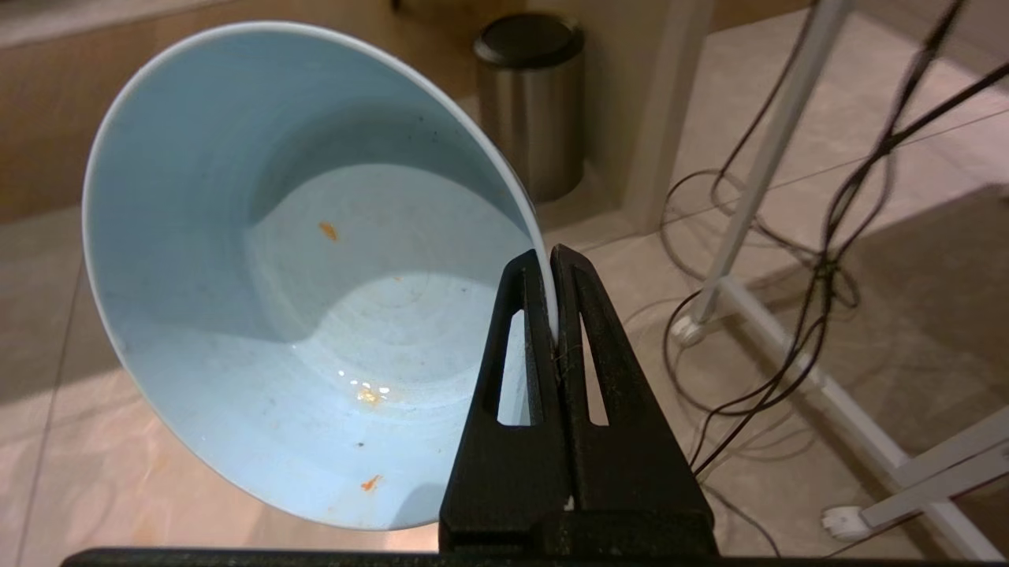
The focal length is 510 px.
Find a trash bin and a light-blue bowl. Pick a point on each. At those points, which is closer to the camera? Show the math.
Trash bin: pixel (526, 48), depth: about 89.3 cm
Light-blue bowl: pixel (310, 223), depth: about 15.9 cm
Comparison: 15.9 < 89.3
Answer: light-blue bowl
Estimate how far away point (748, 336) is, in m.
0.87
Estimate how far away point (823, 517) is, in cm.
69.9
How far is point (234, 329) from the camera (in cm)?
15.8
